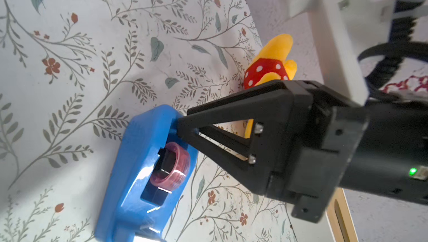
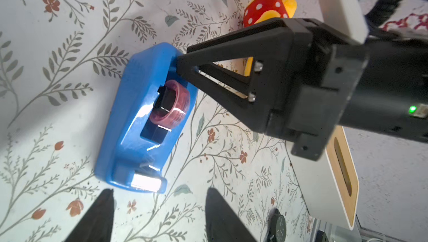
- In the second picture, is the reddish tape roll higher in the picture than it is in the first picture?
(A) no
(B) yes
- B
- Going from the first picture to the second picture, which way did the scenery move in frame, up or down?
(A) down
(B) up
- B
